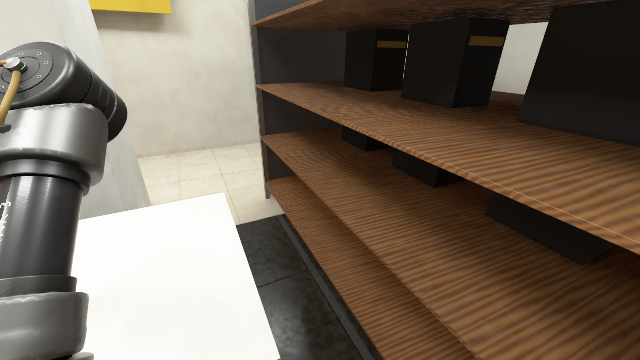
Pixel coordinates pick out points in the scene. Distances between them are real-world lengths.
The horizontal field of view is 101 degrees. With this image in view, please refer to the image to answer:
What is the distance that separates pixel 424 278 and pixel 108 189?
204.1cm

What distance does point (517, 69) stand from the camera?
2.659 m

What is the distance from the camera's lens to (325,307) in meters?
1.690

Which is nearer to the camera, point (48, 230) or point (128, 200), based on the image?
point (48, 230)

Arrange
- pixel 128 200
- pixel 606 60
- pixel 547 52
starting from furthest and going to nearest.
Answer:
pixel 128 200 → pixel 547 52 → pixel 606 60

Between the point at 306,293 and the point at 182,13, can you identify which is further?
the point at 182,13

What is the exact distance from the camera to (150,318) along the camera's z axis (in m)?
0.751

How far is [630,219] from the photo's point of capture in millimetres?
470

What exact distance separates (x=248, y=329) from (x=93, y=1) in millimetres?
4145

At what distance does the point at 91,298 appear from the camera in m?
0.810

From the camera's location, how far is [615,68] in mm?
859

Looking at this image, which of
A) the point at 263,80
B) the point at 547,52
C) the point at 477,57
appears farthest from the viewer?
the point at 263,80

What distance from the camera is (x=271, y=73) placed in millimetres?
2439

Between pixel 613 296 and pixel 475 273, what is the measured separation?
16.96 inches

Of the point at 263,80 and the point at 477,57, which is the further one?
the point at 263,80

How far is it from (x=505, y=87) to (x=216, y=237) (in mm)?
3163

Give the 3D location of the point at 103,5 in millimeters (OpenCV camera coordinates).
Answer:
(-2523, -2034, 3090)

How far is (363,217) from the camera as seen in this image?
133.0 centimetres

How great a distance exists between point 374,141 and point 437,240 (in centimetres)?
120.0

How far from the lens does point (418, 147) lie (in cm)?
82.3

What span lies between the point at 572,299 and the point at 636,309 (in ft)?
0.590

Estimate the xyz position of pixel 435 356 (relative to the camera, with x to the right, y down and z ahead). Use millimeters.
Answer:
(526, 804, 1207)

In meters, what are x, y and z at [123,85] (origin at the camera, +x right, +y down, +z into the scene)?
(-2.666, -1.282, 3.597)
